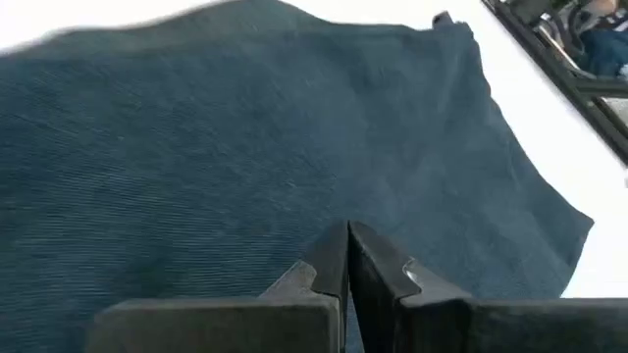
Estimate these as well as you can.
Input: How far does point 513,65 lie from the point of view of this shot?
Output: 445 mm
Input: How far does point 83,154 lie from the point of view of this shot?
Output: 134 mm
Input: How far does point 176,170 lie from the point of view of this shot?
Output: 148 mm
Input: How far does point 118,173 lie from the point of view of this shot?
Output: 137 mm
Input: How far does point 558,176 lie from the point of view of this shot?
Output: 358 mm
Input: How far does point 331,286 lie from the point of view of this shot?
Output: 62 mm
